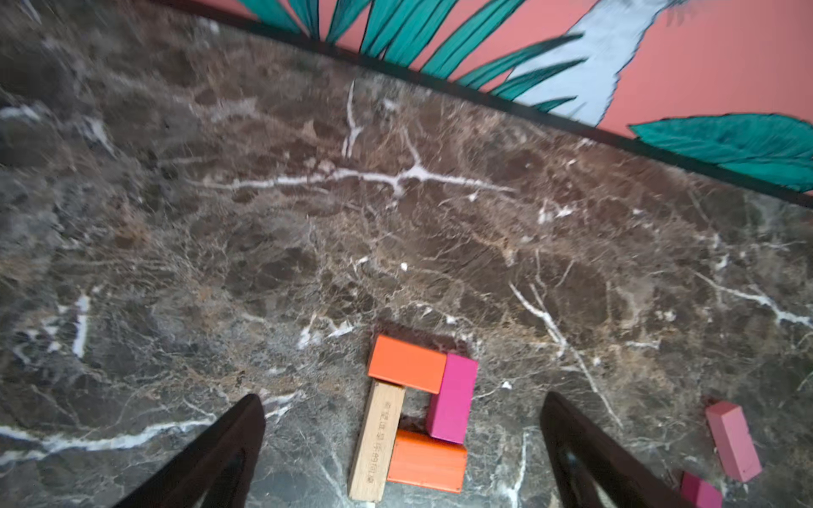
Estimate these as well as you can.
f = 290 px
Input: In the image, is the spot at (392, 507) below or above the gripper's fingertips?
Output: Below.
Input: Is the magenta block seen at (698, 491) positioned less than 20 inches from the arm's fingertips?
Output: Yes.
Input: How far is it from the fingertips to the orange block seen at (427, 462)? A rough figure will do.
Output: 6 inches.
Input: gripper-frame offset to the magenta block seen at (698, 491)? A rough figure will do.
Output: 11 inches to the right; 9 inches down; 3 inches forward.
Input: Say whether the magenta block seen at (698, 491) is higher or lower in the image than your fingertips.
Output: Lower.
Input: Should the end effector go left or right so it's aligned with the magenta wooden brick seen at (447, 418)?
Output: Right.
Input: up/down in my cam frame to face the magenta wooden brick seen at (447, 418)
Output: Down.
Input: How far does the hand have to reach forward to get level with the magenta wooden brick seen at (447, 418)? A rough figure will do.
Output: 3 inches.
